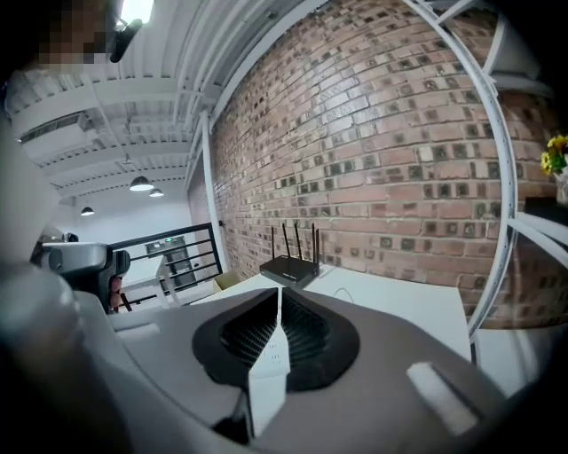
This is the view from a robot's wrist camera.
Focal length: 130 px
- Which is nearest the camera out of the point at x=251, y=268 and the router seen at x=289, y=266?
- The router seen at x=289, y=266.
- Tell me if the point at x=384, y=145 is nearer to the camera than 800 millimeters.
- Yep.
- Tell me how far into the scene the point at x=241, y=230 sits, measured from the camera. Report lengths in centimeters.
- Approximately 130.7 centimeters.
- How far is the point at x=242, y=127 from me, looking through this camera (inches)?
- Approximately 37.4 inches.
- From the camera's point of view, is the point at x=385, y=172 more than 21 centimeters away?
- Yep.
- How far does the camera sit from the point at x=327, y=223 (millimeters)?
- Approximately 606 millimeters.
